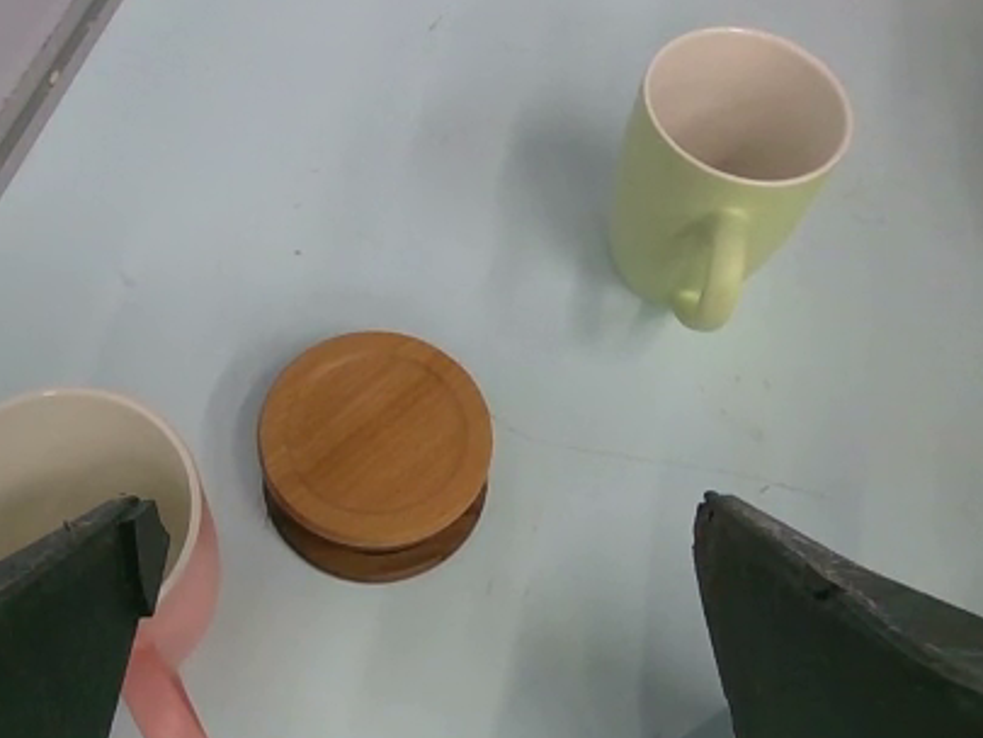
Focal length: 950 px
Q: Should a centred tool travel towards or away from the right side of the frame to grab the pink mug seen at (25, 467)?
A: Away from.
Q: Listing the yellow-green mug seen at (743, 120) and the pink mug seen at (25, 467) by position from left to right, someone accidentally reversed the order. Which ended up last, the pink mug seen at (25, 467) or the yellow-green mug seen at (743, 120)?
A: The pink mug.
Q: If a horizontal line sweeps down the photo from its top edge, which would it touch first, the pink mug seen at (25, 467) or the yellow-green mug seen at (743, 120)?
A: The yellow-green mug.
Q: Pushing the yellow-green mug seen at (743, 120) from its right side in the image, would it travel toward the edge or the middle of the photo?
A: The middle.
